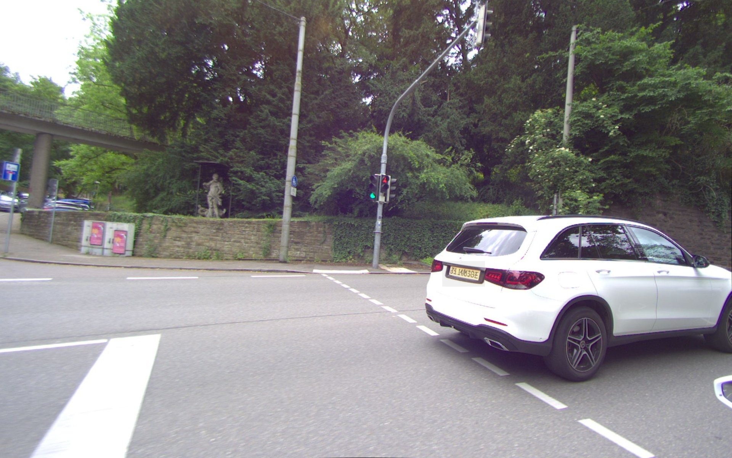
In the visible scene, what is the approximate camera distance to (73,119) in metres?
30.5

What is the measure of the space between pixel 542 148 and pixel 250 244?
12425 mm

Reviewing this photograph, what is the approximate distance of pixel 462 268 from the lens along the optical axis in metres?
3.41

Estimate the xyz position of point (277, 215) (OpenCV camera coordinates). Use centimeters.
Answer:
(-399, -69, 1645)

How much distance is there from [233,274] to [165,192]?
539 inches

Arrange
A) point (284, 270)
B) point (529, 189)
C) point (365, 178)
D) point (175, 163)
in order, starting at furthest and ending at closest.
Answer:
point (175, 163)
point (529, 189)
point (365, 178)
point (284, 270)

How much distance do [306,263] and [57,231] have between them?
13236 mm

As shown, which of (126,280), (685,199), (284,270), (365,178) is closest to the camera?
(126,280)

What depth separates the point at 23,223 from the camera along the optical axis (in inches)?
794

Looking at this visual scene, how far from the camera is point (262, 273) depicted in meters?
10.3

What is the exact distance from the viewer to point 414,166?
49.5 ft

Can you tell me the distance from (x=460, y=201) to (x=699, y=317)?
47.6 ft

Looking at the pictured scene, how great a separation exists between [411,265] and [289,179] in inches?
420

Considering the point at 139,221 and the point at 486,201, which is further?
the point at 486,201

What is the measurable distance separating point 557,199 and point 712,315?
10.8 meters

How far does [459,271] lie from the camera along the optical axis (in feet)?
11.8

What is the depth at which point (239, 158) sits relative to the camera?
730 inches

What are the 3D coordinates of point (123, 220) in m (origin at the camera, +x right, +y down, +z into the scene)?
(-9.72, -0.45, 14.88)

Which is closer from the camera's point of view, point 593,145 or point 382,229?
point 382,229

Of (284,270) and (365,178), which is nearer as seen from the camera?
(284,270)

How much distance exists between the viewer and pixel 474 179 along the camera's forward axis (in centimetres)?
2638

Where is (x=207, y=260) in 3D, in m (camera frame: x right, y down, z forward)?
(-5.41, 0.94, 12.59)

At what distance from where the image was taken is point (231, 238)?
48.8 feet
